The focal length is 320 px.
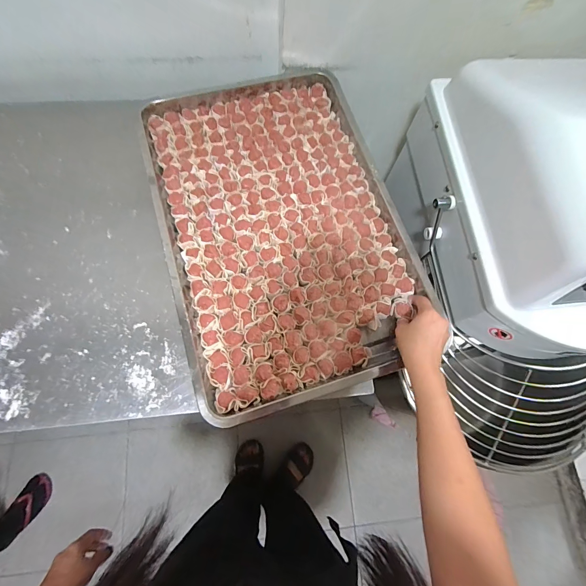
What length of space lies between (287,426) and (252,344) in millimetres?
847

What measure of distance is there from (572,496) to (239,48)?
1.740m

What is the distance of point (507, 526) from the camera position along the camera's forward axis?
1.213 m

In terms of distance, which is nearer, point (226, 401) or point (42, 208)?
point (226, 401)

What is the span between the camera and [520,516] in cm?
122.4

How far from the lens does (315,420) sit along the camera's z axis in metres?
1.244

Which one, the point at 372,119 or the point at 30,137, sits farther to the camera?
the point at 372,119

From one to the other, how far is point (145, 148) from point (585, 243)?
0.763 meters

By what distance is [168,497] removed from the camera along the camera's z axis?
1.119m

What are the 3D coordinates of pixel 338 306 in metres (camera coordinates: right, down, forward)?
(0.073, 0.022, 0.515)

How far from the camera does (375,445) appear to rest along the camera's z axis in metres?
1.223

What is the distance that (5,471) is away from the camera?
115.0 cm

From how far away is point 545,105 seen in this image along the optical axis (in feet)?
1.783

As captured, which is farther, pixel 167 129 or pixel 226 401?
pixel 167 129

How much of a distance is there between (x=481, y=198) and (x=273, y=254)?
1.319ft

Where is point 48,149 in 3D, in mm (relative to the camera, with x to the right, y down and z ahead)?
(-454, -266, 599)

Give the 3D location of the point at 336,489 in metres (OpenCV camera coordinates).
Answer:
(0.160, 0.723, 1.183)

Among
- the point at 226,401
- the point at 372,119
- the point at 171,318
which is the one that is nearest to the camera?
the point at 226,401

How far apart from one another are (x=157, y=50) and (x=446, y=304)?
764mm

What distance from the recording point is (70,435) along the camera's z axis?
119.1cm

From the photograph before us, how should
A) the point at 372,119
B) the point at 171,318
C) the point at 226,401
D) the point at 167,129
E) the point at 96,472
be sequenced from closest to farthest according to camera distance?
the point at 226,401 < the point at 171,318 < the point at 167,129 < the point at 372,119 < the point at 96,472

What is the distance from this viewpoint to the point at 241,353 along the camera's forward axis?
0.482m

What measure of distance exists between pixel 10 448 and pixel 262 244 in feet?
4.318
